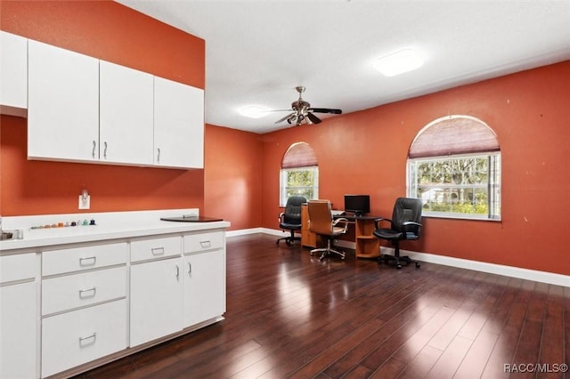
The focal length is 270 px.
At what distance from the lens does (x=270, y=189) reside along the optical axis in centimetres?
752

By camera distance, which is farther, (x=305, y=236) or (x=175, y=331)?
(x=305, y=236)

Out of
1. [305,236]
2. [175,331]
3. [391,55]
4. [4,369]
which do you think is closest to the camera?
[4,369]

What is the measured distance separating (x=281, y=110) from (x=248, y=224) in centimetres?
354

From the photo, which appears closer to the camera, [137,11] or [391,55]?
[137,11]

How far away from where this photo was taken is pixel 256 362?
1.89m

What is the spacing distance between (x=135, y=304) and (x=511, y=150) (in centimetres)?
489

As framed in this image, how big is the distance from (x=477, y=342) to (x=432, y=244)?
2.57 metres

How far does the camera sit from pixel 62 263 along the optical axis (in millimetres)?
1647

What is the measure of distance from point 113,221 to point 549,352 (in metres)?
3.62

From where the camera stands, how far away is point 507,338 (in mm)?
2197

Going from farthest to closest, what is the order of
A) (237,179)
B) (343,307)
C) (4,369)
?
(237,179) > (343,307) > (4,369)

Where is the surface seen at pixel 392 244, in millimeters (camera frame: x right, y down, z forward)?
(1982, 1012, 4930)

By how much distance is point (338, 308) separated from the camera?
277 cm

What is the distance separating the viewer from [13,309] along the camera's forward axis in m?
1.49

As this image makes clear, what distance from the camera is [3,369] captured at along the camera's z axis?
4.79 feet

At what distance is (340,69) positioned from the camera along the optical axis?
3.71m

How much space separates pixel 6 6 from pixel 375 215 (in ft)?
17.5

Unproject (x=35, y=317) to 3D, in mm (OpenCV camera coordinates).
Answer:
(-1458, 746, 1558)

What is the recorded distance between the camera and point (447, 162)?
4465 millimetres

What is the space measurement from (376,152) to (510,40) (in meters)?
2.57

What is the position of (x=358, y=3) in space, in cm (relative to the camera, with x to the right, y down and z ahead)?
(65, -166, 238)

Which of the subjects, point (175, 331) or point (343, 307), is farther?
point (343, 307)
